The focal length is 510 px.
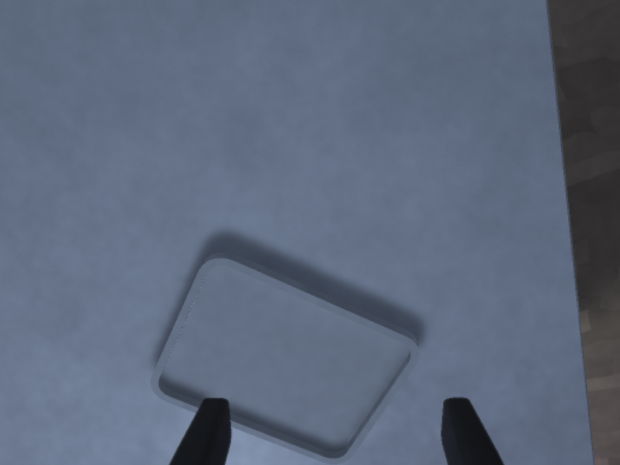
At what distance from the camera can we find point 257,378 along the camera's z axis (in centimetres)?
41.9

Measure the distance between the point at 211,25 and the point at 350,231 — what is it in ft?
0.539

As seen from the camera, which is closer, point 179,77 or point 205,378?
point 179,77

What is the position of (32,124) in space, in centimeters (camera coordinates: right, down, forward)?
(-18.6, -7.3, 34.7)

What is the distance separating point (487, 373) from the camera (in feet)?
1.337

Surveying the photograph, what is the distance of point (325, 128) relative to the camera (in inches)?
13.21

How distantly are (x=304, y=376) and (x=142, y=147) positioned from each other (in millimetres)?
217

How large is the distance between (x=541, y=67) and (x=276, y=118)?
172mm

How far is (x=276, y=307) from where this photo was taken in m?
0.391

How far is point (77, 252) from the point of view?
38.5 cm

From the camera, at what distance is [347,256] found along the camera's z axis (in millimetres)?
373

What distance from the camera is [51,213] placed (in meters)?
0.374

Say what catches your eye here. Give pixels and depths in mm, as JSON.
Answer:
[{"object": "tray", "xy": [283, 358], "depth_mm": 410}]

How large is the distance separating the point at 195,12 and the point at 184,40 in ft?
0.060

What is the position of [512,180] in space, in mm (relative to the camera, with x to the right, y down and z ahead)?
(138, -35, 342)

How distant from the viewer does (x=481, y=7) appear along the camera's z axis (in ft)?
0.983
